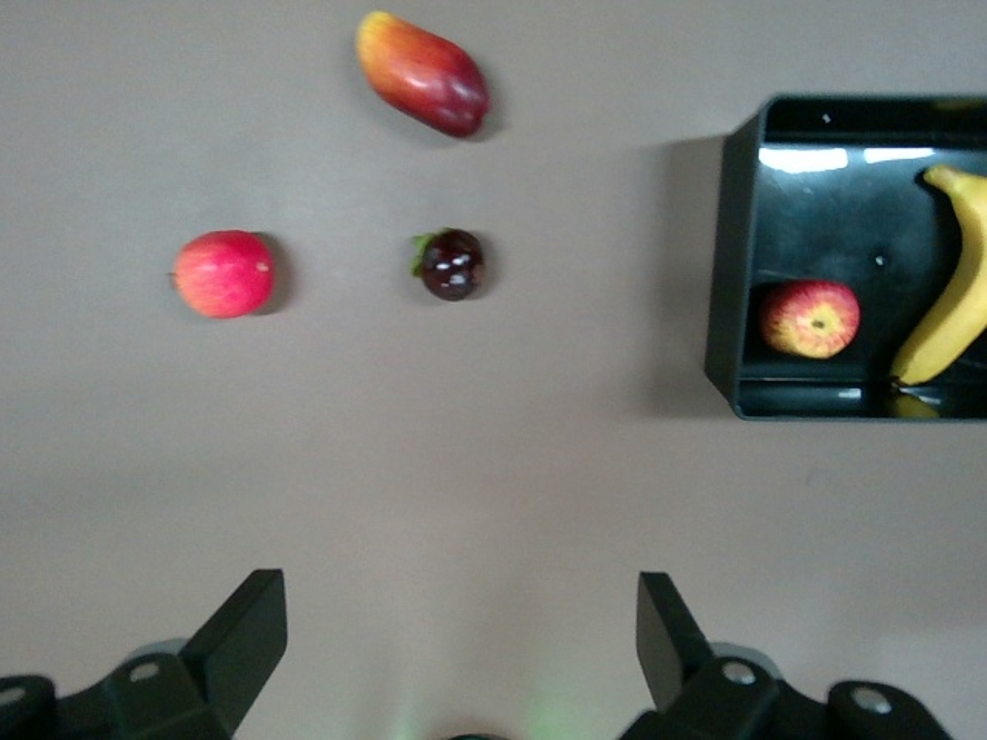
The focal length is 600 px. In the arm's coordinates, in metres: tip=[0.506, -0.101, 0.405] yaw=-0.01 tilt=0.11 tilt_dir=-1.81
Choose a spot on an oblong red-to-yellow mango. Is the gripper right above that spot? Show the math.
Oblong red-to-yellow mango: at (420, 73)
Where the gripper would land: (498, 359)
Offset right in the image ≈ -0.055 m
Offset up in the image ≈ 0.235 m
Image right, in the arm's axes = (cos(yaw), sin(yaw)) = (cos(-0.01), sin(-0.01)) = (1.000, -0.010)
Image up, in the arm's axes = (-sin(yaw), cos(yaw)) = (0.010, 1.000)
Move = offset right × image right + offset up × image up = -0.055 × (1.000, -0.010) + 0.235 × (0.010, 1.000) = (-0.053, 0.236) m
Target = tip + move = (0.506, -0.101) + (-0.053, 0.236) = (0.453, 0.135) m
Length of the move = √((-0.053)² + 0.236²) = 0.242 m
Lined up (within 0.02 m)? 0.242 ≥ 0.02, so no
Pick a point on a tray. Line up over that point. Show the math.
Tray: at (736, 278)
Where the gripper would land: (498, 359)
Offset right in the image ≈ 0.191 m
Offset up in the image ≈ 0.076 m
Image right, in the arm's axes = (cos(yaw), sin(yaw)) = (cos(-0.01), sin(-0.01)) = (1.000, -0.010)
Image up, in the arm's axes = (-sin(yaw), cos(yaw)) = (0.010, 1.000)
Move = offset right × image right + offset up × image up = 0.191 × (1.000, -0.010) + 0.076 × (0.010, 1.000) = (0.192, 0.074) m
Target = tip + move = (0.506, -0.101) + (0.192, 0.074) = (0.698, -0.027) m
Length of the move = √(0.192² + 0.074²) = 0.206 m
Lined up already (within 0.02 m)? 0.206 ≥ 0.02, so no
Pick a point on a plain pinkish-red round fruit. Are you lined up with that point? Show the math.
Plain pinkish-red round fruit: at (224, 273)
Where the gripper would land: (498, 359)
Offset right in the image ≈ -0.225 m
Offset up in the image ≈ 0.086 m
Image right, in the arm's axes = (cos(yaw), sin(yaw)) = (cos(-0.01), sin(-0.01)) = (1.000, -0.010)
Image up, in the arm's axes = (-sin(yaw), cos(yaw)) = (0.010, 1.000)
Move = offset right × image right + offset up × image up = -0.225 × (1.000, -0.010) + 0.086 × (0.010, 1.000) = (-0.224, 0.088) m
Target = tip + move = (0.506, -0.101) + (-0.224, 0.088) = (0.282, -0.013) m
Length of the move = √((-0.224)² + 0.088²) = 0.241 m
Lined up (within 0.02 m)? 0.241 ≥ 0.02, so no
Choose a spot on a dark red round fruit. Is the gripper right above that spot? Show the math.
Dark red round fruit: at (451, 262)
Where the gripper would land: (498, 359)
Offset right in the image ≈ -0.037 m
Offset up in the image ≈ 0.091 m
Image right, in the arm's axes = (cos(yaw), sin(yaw)) = (cos(-0.01), sin(-0.01)) = (1.000, -0.010)
Image up, in the arm's axes = (-sin(yaw), cos(yaw)) = (0.010, 1.000)
Move = offset right × image right + offset up × image up = -0.037 × (1.000, -0.010) + 0.091 × (0.010, 1.000) = (-0.036, 0.091) m
Target = tip + move = (0.506, -0.101) + (-0.036, 0.091) = (0.470, -0.010) m
Length of the move = √((-0.036)² + 0.091²) = 0.098 m
Lined up (within 0.02 m)? 0.098 ≥ 0.02, so no
